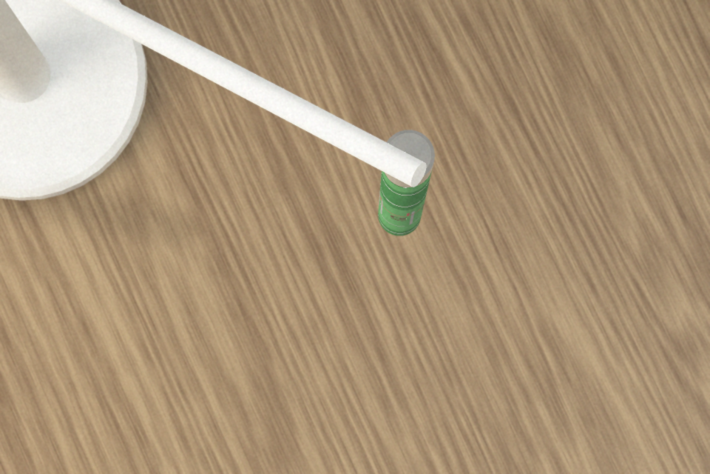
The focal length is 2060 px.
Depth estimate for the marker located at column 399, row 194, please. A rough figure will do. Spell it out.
Fifty-nine centimetres.
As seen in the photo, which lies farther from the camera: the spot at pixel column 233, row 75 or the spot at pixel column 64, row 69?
The spot at pixel column 64, row 69.
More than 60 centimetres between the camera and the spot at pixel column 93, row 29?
Yes.
